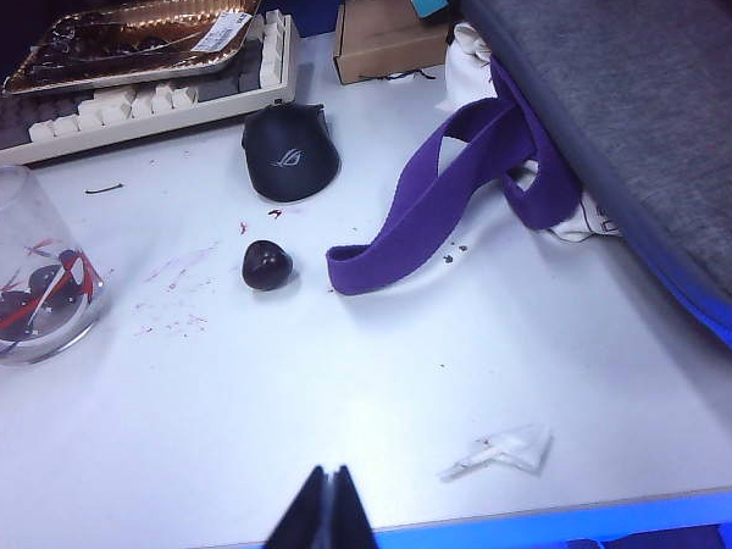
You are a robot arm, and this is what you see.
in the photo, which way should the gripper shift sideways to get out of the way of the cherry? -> right
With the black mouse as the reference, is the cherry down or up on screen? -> down
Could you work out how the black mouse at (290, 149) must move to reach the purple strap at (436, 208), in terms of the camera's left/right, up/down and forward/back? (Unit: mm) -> right by 94 mm, down by 50 mm, back by 102 mm
